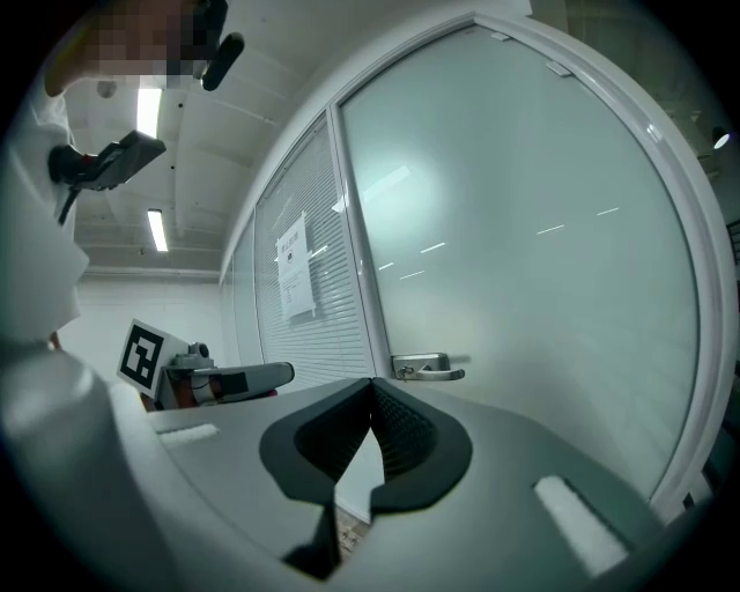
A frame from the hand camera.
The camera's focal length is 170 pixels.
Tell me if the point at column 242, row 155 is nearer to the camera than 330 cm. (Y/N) Y
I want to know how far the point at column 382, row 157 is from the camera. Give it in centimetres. It's about 52.2 cm away.
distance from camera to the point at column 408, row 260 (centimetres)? It's roughly 47.6 cm from the lens.
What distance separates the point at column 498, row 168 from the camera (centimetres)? That's 31.6 cm.
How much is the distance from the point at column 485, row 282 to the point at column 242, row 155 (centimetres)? Just about 303.4 cm.
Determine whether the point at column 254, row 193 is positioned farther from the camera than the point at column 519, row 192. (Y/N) Y
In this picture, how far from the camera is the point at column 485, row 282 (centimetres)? Approximately 35.8 cm.
